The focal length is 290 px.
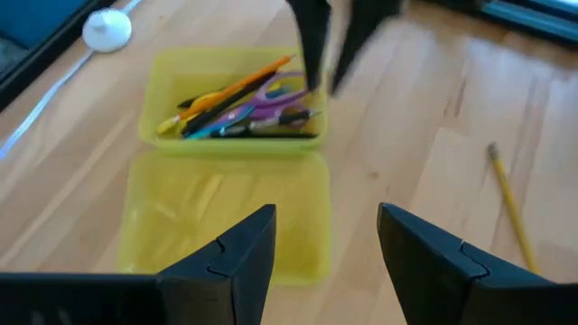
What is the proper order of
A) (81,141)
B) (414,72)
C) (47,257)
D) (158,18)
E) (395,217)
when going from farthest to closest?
(158,18), (414,72), (81,141), (47,257), (395,217)

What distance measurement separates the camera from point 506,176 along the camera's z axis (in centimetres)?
35.4

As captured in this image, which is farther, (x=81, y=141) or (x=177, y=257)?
(x=81, y=141)

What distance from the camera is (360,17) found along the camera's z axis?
0.20m

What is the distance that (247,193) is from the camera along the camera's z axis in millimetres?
345

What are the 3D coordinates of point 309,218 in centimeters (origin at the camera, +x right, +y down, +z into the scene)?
(2.0, 6.1, 33.5)

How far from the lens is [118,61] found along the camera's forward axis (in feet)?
1.39

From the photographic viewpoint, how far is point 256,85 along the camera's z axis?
381mm

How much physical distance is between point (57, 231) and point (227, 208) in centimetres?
19.2

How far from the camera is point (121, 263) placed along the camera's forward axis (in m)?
0.31

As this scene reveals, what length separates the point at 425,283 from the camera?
0.234ft

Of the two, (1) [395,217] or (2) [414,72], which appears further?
(2) [414,72]

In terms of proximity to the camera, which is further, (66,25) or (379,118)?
(66,25)

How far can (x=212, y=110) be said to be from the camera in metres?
0.37

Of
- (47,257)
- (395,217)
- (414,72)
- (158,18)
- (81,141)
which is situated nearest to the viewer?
(395,217)

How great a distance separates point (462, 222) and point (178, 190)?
334mm

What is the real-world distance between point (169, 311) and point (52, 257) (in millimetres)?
378

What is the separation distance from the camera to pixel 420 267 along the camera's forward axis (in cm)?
7.4

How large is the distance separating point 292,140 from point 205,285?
0.32 m

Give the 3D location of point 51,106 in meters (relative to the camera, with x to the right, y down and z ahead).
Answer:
(-0.324, -0.080, 0.391)

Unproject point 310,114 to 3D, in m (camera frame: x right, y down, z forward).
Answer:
(0.023, -0.065, 0.367)

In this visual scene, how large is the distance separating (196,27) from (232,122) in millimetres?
194

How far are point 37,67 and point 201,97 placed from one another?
0.24m
